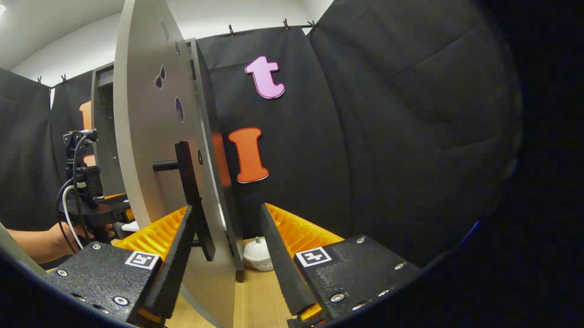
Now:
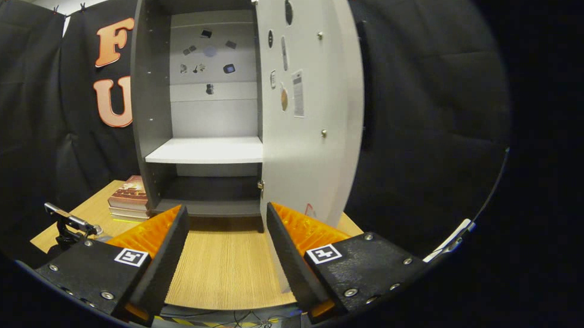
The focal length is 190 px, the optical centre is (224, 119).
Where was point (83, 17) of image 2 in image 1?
[65, 90]
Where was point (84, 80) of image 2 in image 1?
[75, 154]
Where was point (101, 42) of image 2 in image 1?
[84, 118]
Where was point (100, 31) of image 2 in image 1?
[81, 107]
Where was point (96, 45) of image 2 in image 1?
[80, 121]
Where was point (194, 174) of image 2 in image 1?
hidden
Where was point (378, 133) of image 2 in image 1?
[366, 168]
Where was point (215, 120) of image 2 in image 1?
hidden
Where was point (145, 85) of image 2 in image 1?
[112, 167]
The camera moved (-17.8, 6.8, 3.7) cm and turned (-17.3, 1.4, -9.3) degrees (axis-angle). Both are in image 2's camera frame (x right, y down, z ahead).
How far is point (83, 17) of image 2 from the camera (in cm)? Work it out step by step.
Same point in image 1: (65, 90)
Lens distortion: too large to triangulate
Depth ≈ 84.9 cm
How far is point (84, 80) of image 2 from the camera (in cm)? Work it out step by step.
Same point in image 1: (75, 154)
Lens distortion: too large to triangulate
Depth ≈ 91.8 cm
